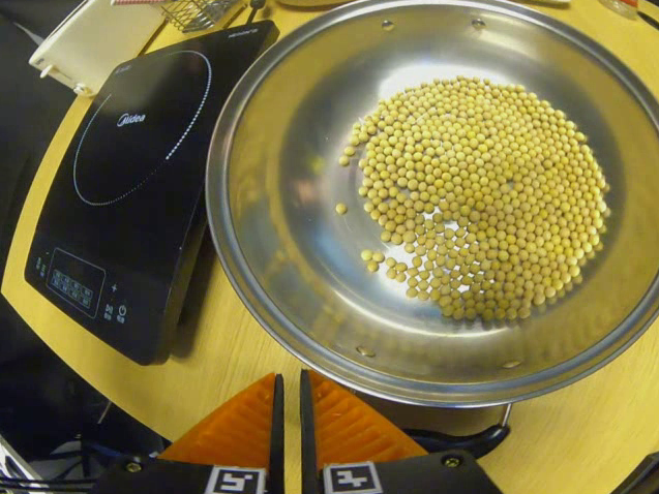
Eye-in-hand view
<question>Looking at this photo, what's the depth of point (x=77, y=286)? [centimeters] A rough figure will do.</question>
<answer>22 cm</answer>
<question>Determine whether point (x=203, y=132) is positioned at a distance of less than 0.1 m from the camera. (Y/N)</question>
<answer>N</answer>
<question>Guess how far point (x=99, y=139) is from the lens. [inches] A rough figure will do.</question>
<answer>10 in</answer>
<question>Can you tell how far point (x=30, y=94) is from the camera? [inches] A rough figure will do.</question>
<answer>20 in</answer>
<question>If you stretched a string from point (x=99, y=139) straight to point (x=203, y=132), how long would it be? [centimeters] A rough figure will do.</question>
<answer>15 cm</answer>
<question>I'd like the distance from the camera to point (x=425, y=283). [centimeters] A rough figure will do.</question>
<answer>18 cm</answer>
